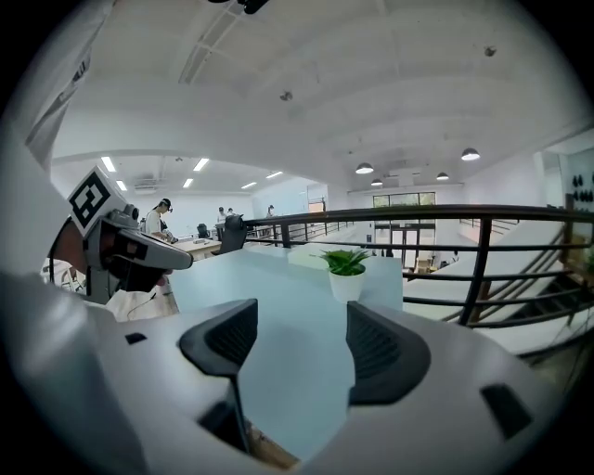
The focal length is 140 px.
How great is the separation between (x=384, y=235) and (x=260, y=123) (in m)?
7.541

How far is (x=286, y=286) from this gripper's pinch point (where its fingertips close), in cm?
42.5

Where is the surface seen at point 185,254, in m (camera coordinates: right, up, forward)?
(-0.161, -0.028, 0.161)

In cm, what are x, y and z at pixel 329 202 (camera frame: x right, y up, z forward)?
(112.7, 128.6, 554.9)

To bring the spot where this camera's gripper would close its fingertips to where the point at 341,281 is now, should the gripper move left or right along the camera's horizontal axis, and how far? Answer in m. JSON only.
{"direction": "right", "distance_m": 0.111}

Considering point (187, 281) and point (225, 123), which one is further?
point (225, 123)

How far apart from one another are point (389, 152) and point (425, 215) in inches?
222.03

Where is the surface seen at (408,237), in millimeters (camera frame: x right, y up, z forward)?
(5564, -192, 6205)

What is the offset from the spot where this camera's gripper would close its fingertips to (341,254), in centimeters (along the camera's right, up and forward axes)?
(11.5, -0.2, 26.3)

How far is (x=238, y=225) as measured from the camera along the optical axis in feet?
4.499

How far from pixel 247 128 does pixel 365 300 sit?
3.261 m

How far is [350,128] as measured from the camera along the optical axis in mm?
3442

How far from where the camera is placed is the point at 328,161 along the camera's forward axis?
492.0cm

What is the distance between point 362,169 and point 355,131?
1354 millimetres

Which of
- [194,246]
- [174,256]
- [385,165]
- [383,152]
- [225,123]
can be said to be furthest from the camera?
[385,165]

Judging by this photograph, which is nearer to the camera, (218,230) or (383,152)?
(218,230)

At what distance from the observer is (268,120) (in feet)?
8.658

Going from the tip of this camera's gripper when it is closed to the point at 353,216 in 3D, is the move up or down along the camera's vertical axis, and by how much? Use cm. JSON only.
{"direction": "up", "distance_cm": 16.1}

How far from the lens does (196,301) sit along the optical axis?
400 millimetres

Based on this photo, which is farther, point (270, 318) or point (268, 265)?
point (268, 265)

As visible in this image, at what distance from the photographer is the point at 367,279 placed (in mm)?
481

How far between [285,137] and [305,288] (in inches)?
148.55

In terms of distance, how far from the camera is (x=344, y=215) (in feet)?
2.794

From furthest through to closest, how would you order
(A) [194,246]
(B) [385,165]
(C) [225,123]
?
1. (B) [385,165]
2. (C) [225,123]
3. (A) [194,246]

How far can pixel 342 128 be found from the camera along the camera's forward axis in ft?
11.445

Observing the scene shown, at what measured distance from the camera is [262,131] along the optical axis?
2582mm

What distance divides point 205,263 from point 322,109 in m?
4.013
